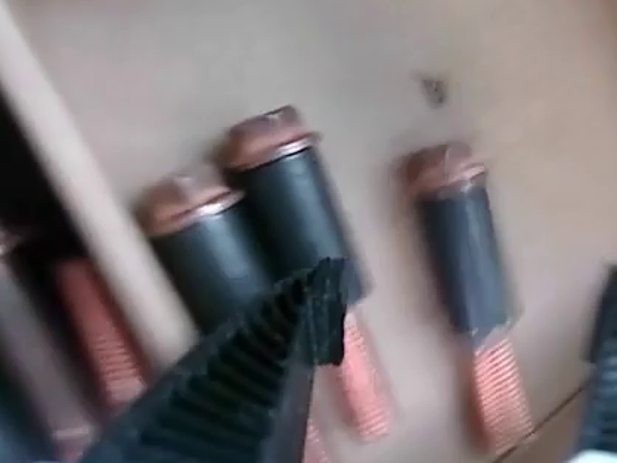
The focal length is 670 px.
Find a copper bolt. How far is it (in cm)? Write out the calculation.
Position in the image: (502, 410)
Edge pixels: (487, 344), (511, 447)
Size in the image = sqrt((511 - 487)^2 + (447 - 344)^2) = 106 px
Physical size ≈ 2.9 cm
Distance from the camera = focal length * physical size / size in the image = 670 * 2.9 / 106 = 18.3 cm
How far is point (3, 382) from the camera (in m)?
0.136
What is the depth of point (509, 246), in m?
0.192
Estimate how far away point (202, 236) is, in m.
0.143
